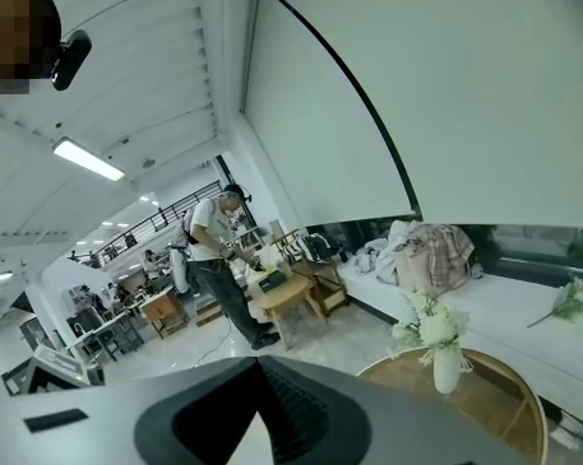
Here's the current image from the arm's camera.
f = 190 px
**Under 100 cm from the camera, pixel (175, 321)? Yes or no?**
no

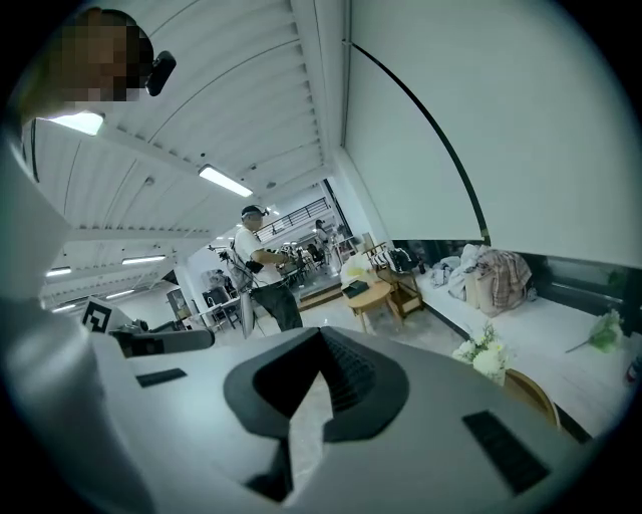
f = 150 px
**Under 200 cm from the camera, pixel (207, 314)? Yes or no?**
no

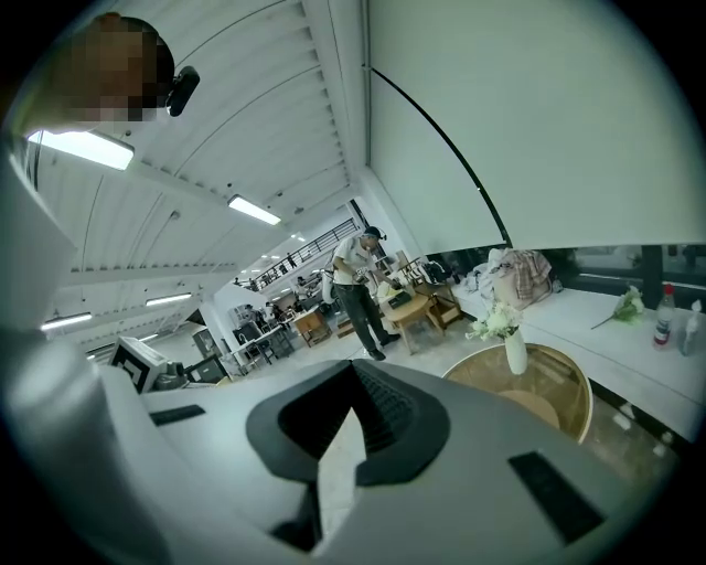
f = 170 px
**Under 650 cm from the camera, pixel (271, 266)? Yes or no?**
yes

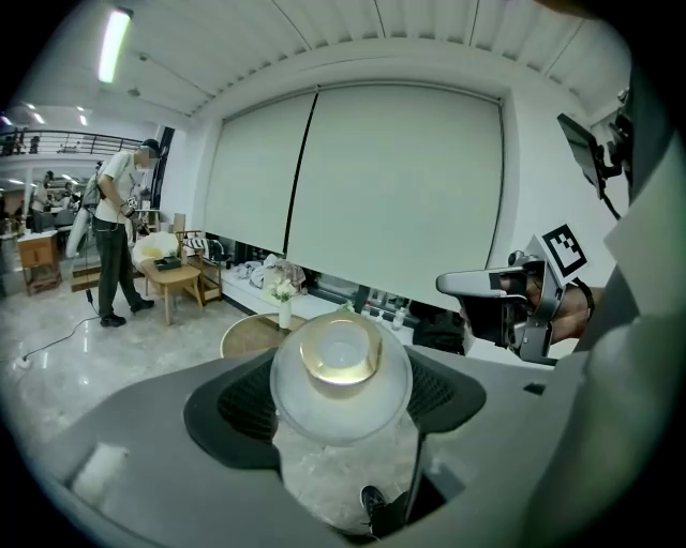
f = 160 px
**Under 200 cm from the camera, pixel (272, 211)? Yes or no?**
yes

